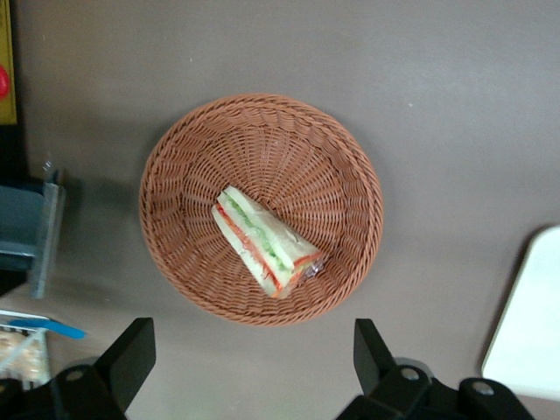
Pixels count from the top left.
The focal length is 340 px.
> If an opening were sized for the sandwich but the round reddish-brown wicker basket at (341, 175) needed to pass through, would it be too narrow or too wide?
Too narrow.
> Suppose the image is cut in two down the middle and only the right piece is saved. Is the part of the cream tray at (535, 333) in the saved piece?
Yes.
> After setting the jaws for the sandwich and then reaching for the round reddish-brown wicker basket at (341, 175), is the jaw gap too wide or too narrow?
Too narrow.
> Drag the cream tray at (535, 333) horizontally toward the nearest side edge of the frame. Which of its sides is at the back, left or right?
Left.
